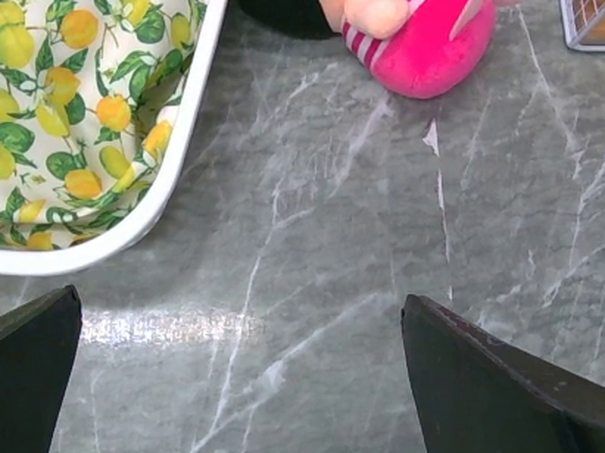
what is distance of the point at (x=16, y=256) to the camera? Around 27.7 cm.
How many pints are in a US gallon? There are 8 pints in a US gallon.
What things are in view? A white-rimmed container with lemon-print fabric, a pink plush toy, part of a lattice-sided container, something black at the top edge, and two dark gripper fingers over a grey marbled surface.
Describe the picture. A gripper's two dark fingers hover over a grey marbled surface, with lemon-patterned fabric in a white-rimmed container at the upper left and a pink plush toy at the top.
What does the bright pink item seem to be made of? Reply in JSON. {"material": "soft plush fabric"}
